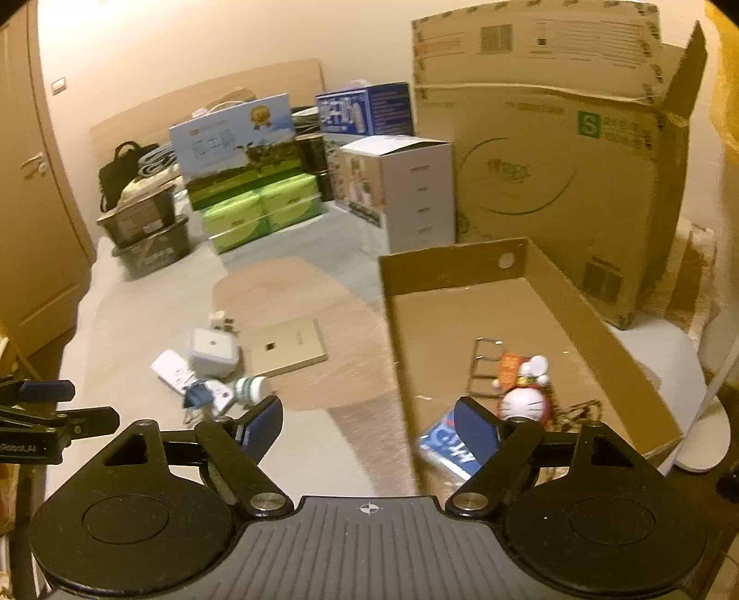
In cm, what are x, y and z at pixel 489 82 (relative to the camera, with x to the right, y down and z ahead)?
(15.6, -30.9, 35.2)

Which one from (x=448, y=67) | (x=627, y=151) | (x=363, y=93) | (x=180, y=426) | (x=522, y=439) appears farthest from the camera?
(x=363, y=93)

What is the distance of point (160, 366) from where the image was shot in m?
0.39

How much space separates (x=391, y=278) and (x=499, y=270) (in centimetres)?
15.3

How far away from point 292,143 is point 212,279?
0.36 meters

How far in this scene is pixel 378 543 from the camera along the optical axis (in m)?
0.05

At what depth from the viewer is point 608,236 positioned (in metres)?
0.32

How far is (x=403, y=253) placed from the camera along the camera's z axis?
17.10 inches

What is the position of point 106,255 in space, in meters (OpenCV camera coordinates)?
(-0.866, -0.211, 0.879)

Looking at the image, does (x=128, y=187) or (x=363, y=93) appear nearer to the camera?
(x=363, y=93)

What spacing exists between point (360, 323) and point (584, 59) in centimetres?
42.4

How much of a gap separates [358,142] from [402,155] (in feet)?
0.36

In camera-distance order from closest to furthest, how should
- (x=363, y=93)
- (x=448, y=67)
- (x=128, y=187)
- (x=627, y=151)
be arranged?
(x=627, y=151), (x=448, y=67), (x=363, y=93), (x=128, y=187)

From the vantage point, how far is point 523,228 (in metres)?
0.43

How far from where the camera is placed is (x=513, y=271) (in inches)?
18.02

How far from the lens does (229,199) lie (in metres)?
0.69

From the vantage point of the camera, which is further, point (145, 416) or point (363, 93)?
point (363, 93)

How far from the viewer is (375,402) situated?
13.31 inches

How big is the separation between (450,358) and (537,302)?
0.16 meters

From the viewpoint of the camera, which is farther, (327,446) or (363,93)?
(363,93)

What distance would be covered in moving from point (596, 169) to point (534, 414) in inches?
10.75

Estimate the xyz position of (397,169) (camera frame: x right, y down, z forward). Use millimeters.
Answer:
(39, -208, 445)

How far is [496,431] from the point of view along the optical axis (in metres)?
0.09
